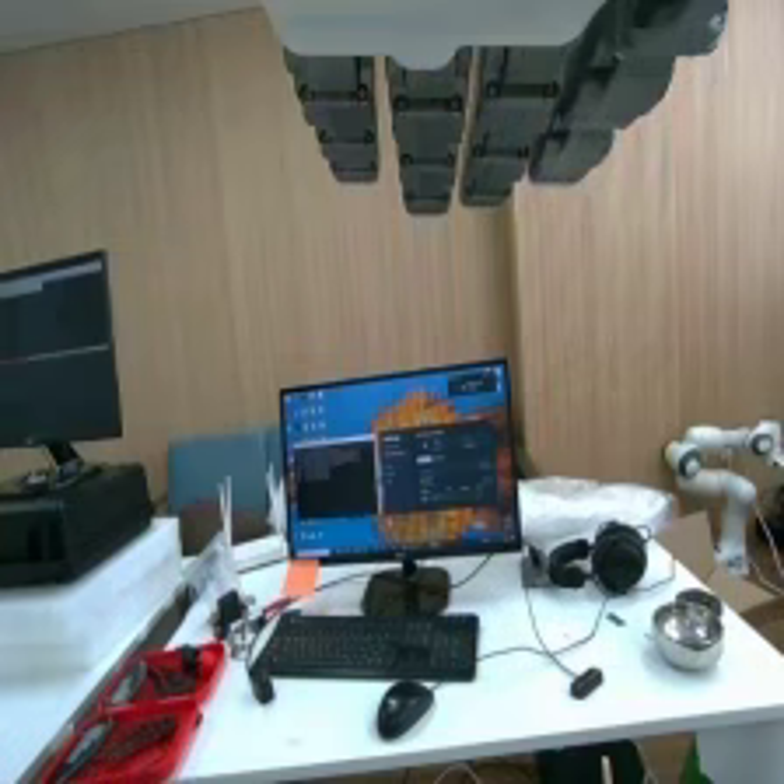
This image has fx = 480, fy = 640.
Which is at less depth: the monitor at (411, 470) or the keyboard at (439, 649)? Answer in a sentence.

Looking at the monitor at (411, 470) and the keyboard at (439, 649), what sits nearer the lens is the keyboard.

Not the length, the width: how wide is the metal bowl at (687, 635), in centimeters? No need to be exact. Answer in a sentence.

The true width of the metal bowl at (687, 635) is 11 centimeters.

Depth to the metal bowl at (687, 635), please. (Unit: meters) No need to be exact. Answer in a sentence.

The z-distance from the camera to the metal bowl at (687, 635) is 0.81 meters.

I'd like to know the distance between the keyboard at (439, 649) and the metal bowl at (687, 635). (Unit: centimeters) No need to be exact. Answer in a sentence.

As the crow flies, the keyboard at (439, 649) to the metal bowl at (687, 635) is 44 centimeters.

